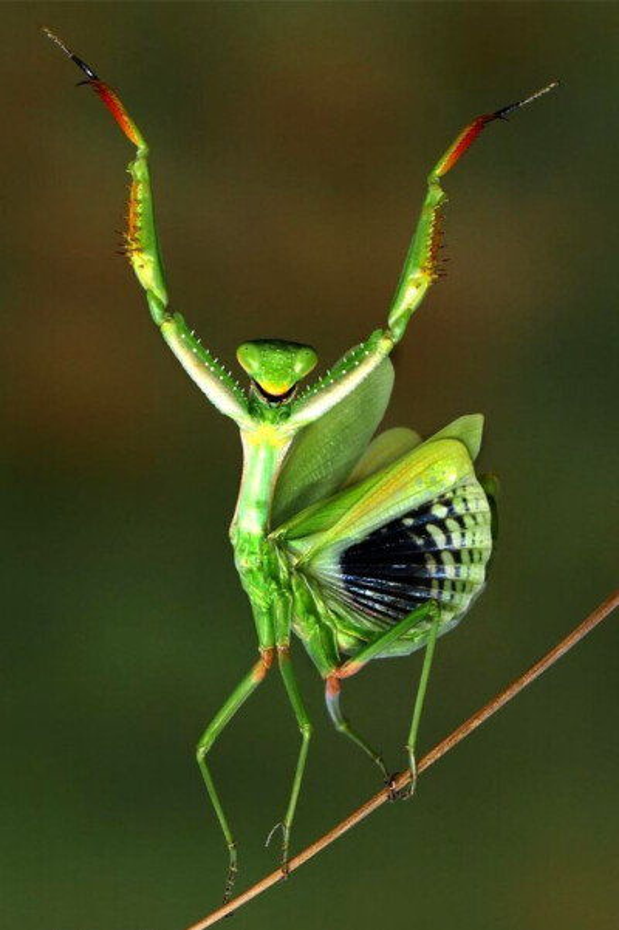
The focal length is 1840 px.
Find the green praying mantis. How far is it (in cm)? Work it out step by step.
Pixel: (335, 486)
Endpoints: (50, 34), (390, 789)
Apparent span = √((390 - 50)² + (789 - 34)²) = 828 px
True span ≈ 8.1 cm
Distance from the camera = focal length × true span / apparent span = 1840 × 8.1 / 828 = 18.0 cm
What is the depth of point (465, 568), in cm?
18.0
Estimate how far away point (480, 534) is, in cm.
18.0
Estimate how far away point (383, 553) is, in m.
0.182
